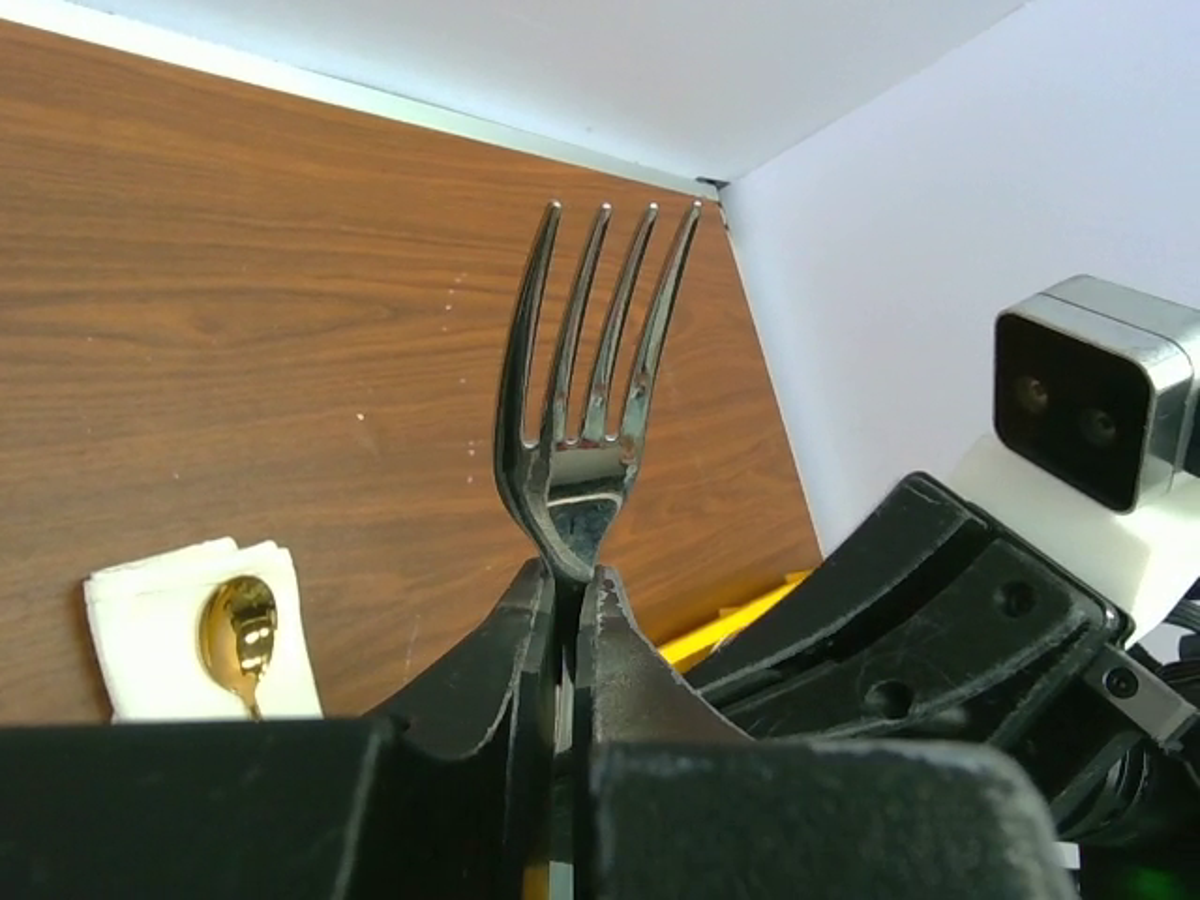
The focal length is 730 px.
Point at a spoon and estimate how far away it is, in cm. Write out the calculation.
Location: (239, 619)
Endpoints: (227, 689), (246, 577)
Size in the image = sqrt((246 - 227)^2 + (689 - 577)^2) = 114 px
Physical size: about 5.3 cm
Distance from the camera = focal length * physical size / size in the image = 730 * 5.3 / 114 = 33.9 cm
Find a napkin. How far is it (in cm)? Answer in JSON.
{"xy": [147, 600], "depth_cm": 32.1}
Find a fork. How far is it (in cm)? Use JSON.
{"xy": [565, 486], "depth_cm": 12.8}
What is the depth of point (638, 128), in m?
0.720
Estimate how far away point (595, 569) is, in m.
0.134
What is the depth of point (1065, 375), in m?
0.162
